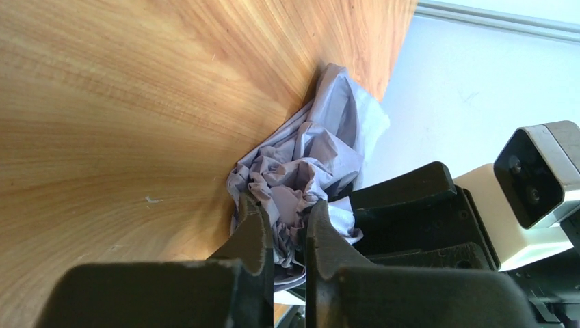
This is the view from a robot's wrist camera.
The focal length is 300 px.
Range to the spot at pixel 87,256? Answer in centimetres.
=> 8.9
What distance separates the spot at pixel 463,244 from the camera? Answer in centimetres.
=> 15.0
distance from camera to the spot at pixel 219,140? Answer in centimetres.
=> 13.4
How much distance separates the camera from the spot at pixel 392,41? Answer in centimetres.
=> 55.6
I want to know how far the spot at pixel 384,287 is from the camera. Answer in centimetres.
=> 3.3
